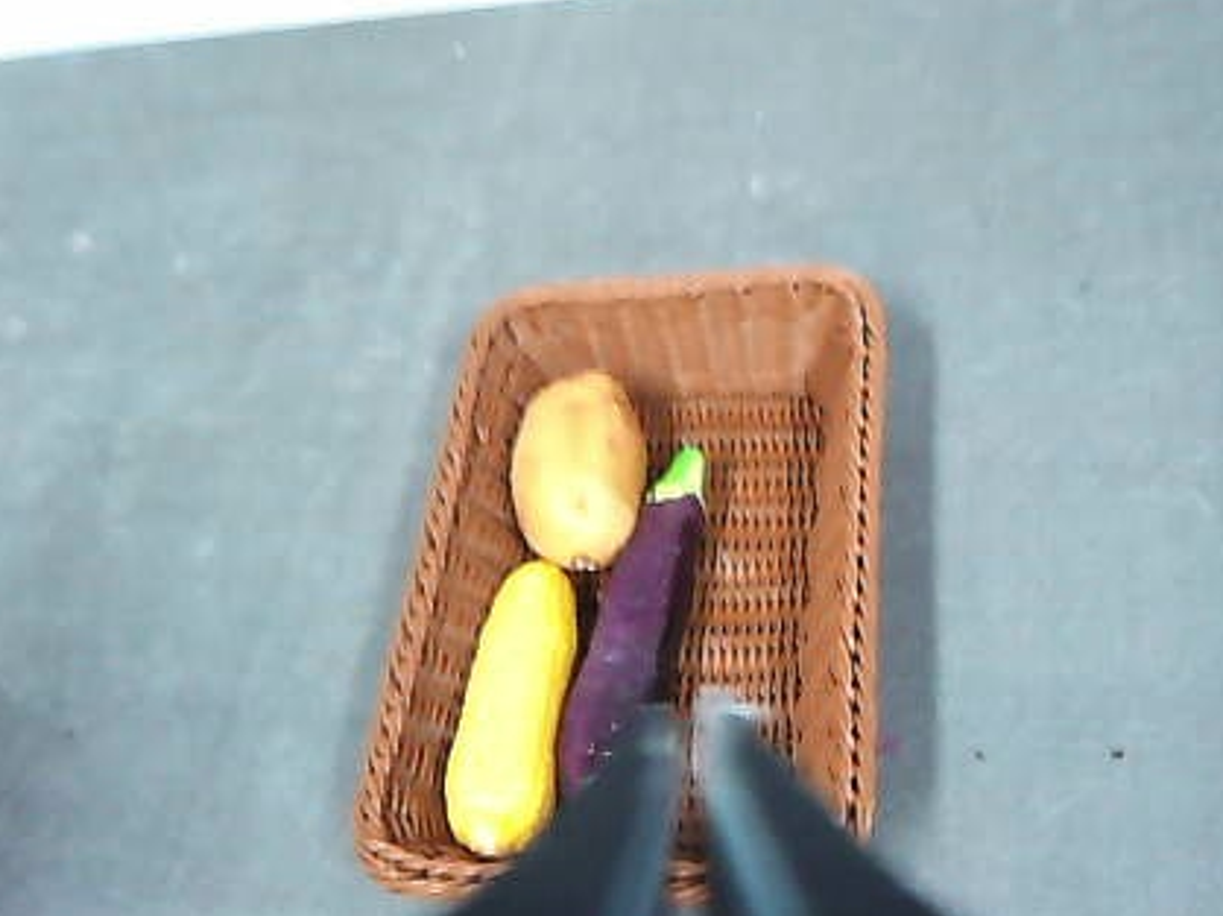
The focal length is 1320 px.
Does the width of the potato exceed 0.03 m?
Yes
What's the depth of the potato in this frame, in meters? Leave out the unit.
0.551
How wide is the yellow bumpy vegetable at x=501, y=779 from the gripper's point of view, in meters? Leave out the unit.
0.035
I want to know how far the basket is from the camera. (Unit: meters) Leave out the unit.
0.621
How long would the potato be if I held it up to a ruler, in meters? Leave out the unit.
0.086
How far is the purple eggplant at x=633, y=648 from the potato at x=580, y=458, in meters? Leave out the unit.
0.086
